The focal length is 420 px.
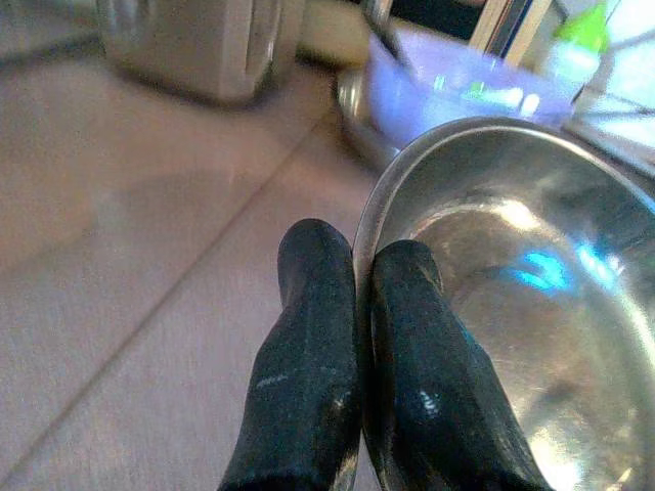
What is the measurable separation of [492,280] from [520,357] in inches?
1.17

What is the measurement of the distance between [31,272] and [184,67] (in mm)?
164

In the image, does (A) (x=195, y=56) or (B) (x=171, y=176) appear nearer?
(B) (x=171, y=176)

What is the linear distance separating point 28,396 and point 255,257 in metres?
0.10

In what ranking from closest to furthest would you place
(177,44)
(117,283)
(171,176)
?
(117,283), (171,176), (177,44)

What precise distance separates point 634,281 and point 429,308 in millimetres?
142

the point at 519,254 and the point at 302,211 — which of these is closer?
the point at 519,254

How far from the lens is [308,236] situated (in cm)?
9.4

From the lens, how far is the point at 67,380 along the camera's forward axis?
13.1 cm

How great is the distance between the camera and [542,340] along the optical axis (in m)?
0.15

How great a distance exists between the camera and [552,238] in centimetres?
17.1

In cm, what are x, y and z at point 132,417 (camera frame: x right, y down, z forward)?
(-6.2, 5.3, 12.7)

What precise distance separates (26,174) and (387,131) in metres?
0.20

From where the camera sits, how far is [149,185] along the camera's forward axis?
0.701ft

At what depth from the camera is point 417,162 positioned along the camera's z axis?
119 mm

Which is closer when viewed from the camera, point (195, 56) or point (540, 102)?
point (195, 56)

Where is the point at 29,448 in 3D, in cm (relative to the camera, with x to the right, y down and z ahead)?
(-8.4, 5.7, 11.5)

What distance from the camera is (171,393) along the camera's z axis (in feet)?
0.45

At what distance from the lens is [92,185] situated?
0.669ft

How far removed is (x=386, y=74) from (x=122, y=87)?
18.4 centimetres

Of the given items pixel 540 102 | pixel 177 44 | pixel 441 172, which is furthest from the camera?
pixel 540 102

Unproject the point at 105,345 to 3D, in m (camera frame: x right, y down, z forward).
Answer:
(-0.078, 0.035, 0.143)

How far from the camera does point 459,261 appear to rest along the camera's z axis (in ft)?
0.52
